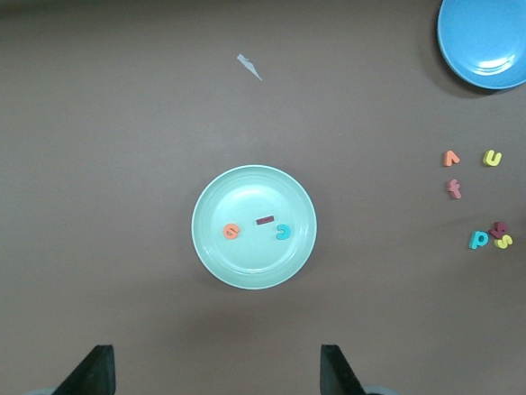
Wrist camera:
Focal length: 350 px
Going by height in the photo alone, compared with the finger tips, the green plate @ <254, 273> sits higher.
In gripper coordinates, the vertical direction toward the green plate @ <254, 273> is down.
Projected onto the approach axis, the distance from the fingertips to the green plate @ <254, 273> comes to 40.6cm.
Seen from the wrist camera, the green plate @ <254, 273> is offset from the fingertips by 3.2cm right.
